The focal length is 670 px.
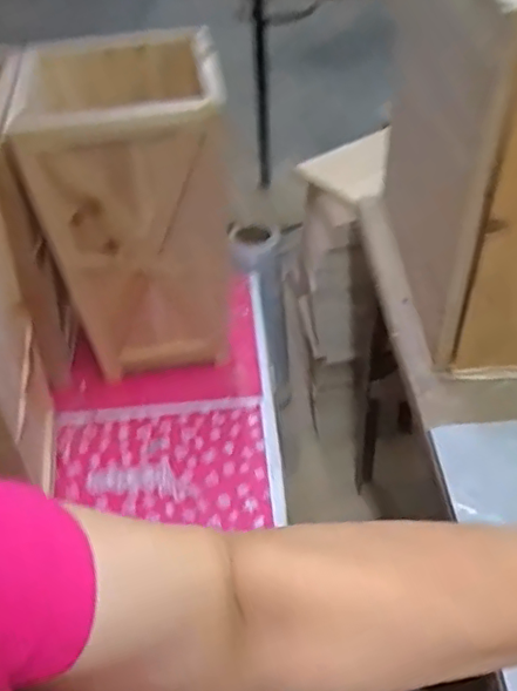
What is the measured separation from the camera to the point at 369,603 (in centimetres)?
28.9

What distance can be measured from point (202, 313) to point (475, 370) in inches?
19.12

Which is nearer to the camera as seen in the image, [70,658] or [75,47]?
[70,658]

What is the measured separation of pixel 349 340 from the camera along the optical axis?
1.229m

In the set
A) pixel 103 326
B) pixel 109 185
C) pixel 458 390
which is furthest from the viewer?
pixel 103 326

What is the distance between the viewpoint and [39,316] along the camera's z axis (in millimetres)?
986

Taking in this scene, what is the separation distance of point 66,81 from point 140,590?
0.838 metres

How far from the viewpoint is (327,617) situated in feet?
0.971

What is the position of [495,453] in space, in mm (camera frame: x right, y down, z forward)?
(231, 105, 651)

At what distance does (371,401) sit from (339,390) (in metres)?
0.093

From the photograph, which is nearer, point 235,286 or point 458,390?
point 458,390

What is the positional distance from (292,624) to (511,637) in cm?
9.4

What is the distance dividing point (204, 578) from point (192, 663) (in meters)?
0.038

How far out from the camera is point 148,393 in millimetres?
1067

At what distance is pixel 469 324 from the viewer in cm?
67.0

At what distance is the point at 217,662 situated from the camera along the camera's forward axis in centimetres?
30.4

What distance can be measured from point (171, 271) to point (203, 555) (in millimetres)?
709

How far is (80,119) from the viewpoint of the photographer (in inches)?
30.02

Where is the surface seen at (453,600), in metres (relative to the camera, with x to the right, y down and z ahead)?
(0.080, 0.105, 0.274)

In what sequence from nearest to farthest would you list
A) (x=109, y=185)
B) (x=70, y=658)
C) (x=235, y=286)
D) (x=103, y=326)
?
(x=70, y=658) → (x=109, y=185) → (x=103, y=326) → (x=235, y=286)

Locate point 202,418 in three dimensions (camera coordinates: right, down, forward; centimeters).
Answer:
(-8.6, 11.1, 102.0)

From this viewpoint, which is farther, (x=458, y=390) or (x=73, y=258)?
(x=73, y=258)

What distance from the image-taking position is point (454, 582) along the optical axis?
0.277 m
